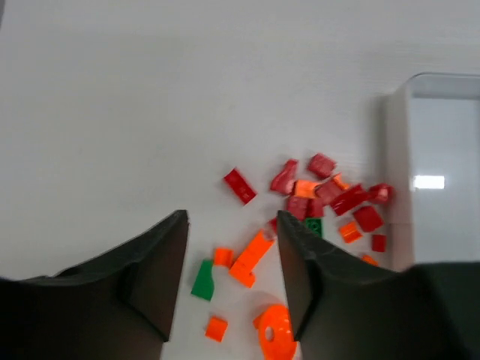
[INFO] TCP to the white tray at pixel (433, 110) along tool axis: 6in.
[INFO] lateral correction for the white tray: Right.
